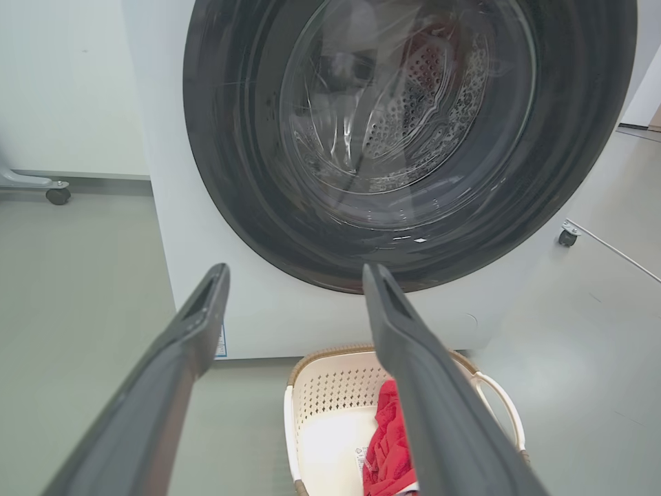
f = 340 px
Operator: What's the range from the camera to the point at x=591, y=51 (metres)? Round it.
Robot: 0.37 metres or so.
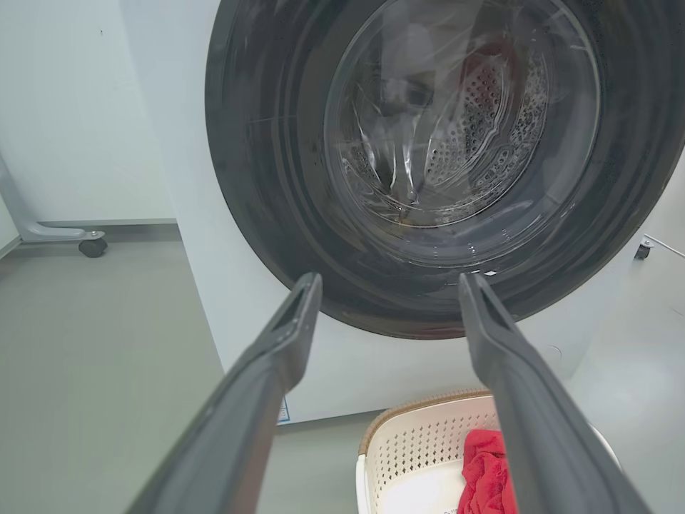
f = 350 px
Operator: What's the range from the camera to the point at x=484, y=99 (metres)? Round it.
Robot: 0.37 metres or so.
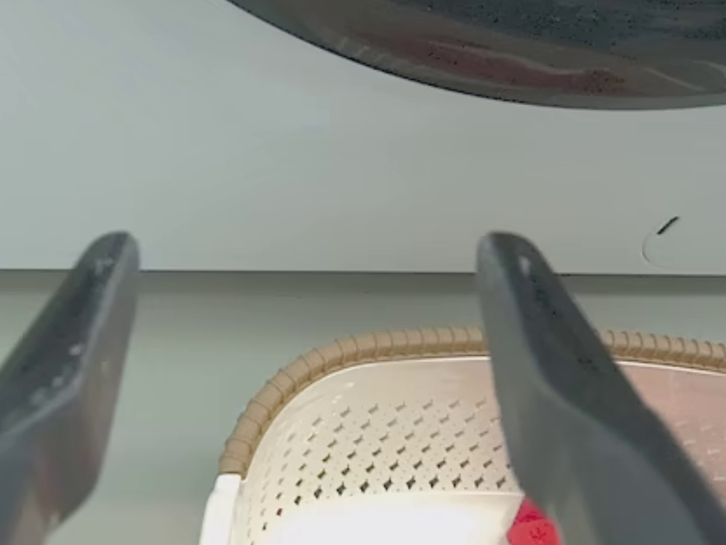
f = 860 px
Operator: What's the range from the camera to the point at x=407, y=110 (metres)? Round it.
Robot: 0.36 metres or so.
